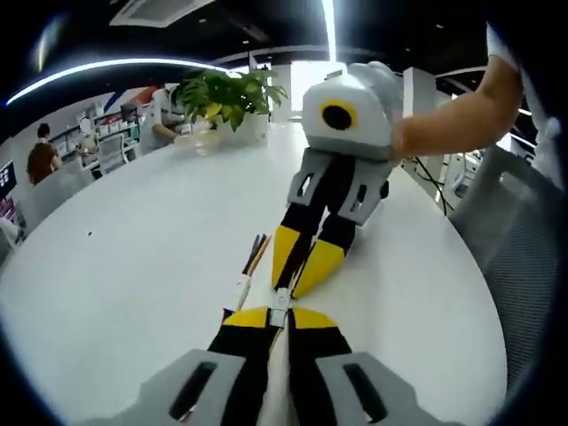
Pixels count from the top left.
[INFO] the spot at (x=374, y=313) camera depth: 119 millimetres.
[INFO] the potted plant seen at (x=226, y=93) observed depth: 501 millimetres.
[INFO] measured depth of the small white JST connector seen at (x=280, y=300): 128 millimetres.
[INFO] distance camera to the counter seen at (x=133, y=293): 127 millimetres.
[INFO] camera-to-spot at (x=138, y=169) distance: 536 millimetres.
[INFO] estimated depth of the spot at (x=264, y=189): 307 millimetres.
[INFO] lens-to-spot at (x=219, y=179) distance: 355 millimetres.
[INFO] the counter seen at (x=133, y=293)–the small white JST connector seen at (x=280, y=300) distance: 140 millimetres.
